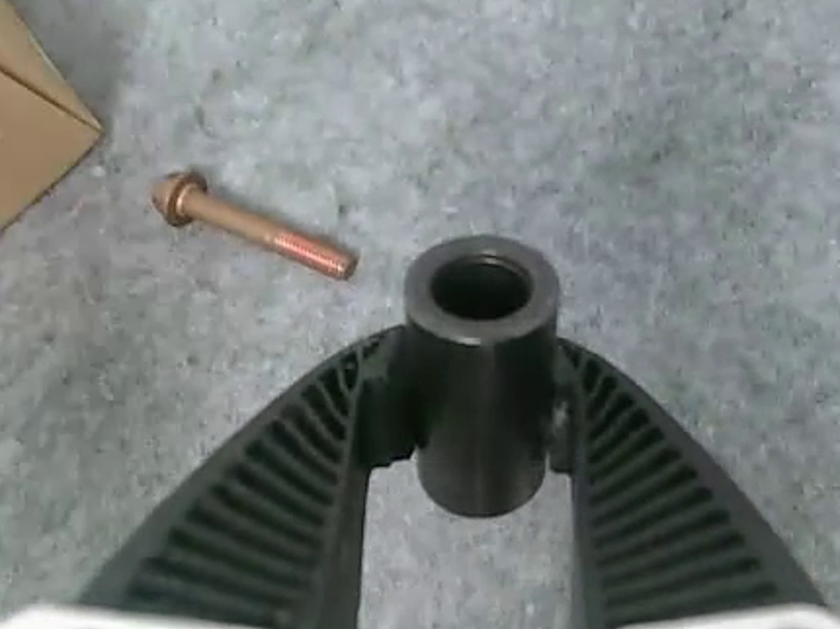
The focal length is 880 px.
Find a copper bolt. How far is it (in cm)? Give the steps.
Location: (184, 198)
Edge pixels: (156, 184), (338, 279)
Size in pixels = sqrt((338 - 156)^2 + (279 - 184)^2) = 205 px
True size: about 7.3 cm
Depth = focal length * true size / size in pixels = 880 * 7.3 / 205 = 31.3 cm
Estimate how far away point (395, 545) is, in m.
0.26
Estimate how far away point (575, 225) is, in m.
0.28
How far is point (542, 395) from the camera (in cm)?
11.6
